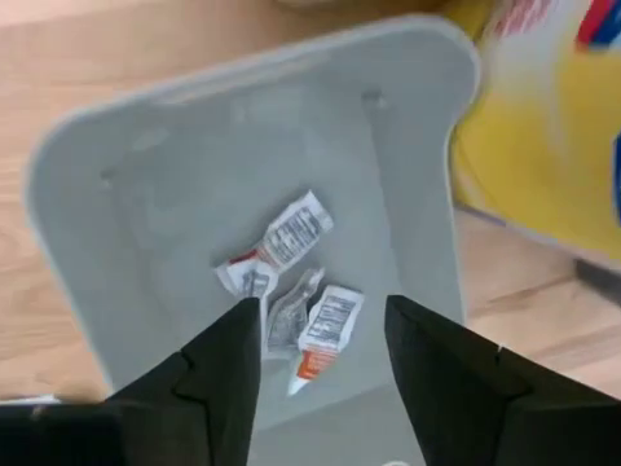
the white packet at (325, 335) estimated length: 6 centimeters
